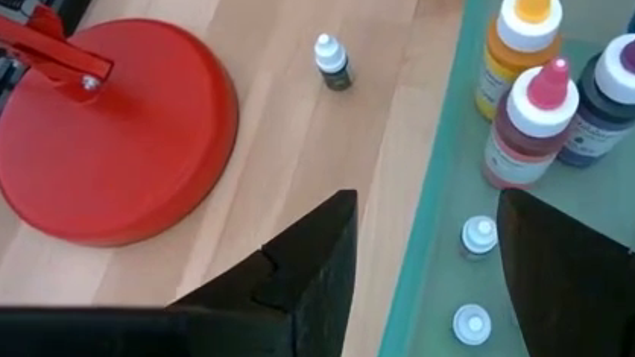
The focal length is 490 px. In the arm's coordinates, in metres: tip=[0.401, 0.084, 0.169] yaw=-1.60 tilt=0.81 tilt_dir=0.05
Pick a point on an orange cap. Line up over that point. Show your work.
Orange cap: at (532, 8)
Spot straight below the gripper: (435, 304)
Offset right in the picture ≈ 0.047 m
Offset up in the picture ≈ 0.107 m
Picture right, in the arm's axes = (cos(yaw), sin(yaw)) = (cos(-1.60), sin(-1.60)) = (-0.029, -1.000)
Picture up, in the arm's axes = (-sin(yaw), cos(yaw)) = (1.000, -0.029)
Move = offset right × picture right + offset up × picture up = 0.047 × (-0.029, -1.000) + 0.107 × (1.000, -0.029) = (0.106, -0.050) m
Target = tip + move = (0.401, 0.084) + (0.106, -0.050) = (0.507, 0.034) m
Distance to move = √(0.106² + (-0.050)²) = 0.117 m
Lined up to begin with (within 0.02 m)? 0.117 ≥ 0.02, so no
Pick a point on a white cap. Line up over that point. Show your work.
White cap: at (471, 319)
Spot straight below the gripper: (435, 304)
Offset right in the picture ≈ 0.015 m
Offset up in the picture ≈ -0.011 m
Picture right, in the arm's axes = (cos(yaw), sin(yaw)) = (cos(-1.60), sin(-1.60)) = (-0.029, -1.000)
Picture up, in the arm's axes = (-sin(yaw), cos(yaw)) = (1.000, -0.029)
Move = offset right × picture right + offset up × picture up = 0.015 × (-0.029, -1.000) + (-0.011) × (1.000, -0.029) = (-0.011, -0.015) m
Target = tip + move = (0.401, 0.084) + (-0.011, -0.015) = (0.390, 0.069) m
Distance to move = √((-0.011)² + (-0.015)²) = 0.019 m
Lined up to begin with (within 0.02 m)? 0.019 < 0.02, so yes
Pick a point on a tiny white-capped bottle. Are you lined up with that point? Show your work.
Tiny white-capped bottle: at (330, 52)
Spot straight below the gripper: (435, 304)
Offset right in the picture ≈ -0.055 m
Offset up in the picture ≈ 0.134 m
Picture right, in the arm's axes = (cos(yaw), sin(yaw)) = (cos(-1.60), sin(-1.60)) = (-0.029, -1.000)
Picture up, in the arm's axes = (-sin(yaw), cos(yaw)) = (1.000, -0.029)
Move = offset right × picture right + offset up × picture up = -0.055 × (-0.029, -1.000) + 0.134 × (1.000, -0.029) = (0.136, 0.051) m
Target = tip + move = (0.401, 0.084) + (0.136, 0.051) = (0.537, 0.135) m
Distance to move = √(0.136² + 0.051²) = 0.145 m
Lined up (within 0.02 m)? 0.145 ≥ 0.02, so no
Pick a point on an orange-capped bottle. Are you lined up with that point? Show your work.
Orange-capped bottle: at (523, 44)
Spot straight below the gripper: (435, 304)
Offset right in the picture ≈ 0.044 m
Offset up in the picture ≈ 0.099 m
Picture right, in the arm's axes = (cos(yaw), sin(yaw)) = (cos(-1.60), sin(-1.60)) = (-0.029, -1.000)
Picture up, in the arm's axes = (-sin(yaw), cos(yaw)) = (1.000, -0.029)
Move = offset right × picture right + offset up × picture up = 0.044 × (-0.029, -1.000) + 0.099 × (1.000, -0.029) = (0.098, -0.047) m
Target = tip + move = (0.401, 0.084) + (0.098, -0.047) = (0.499, 0.037) m
Distance to move = √(0.098² + (-0.047)²) = 0.109 m
Lined up (within 0.02 m)? 0.109 ≥ 0.02, so no
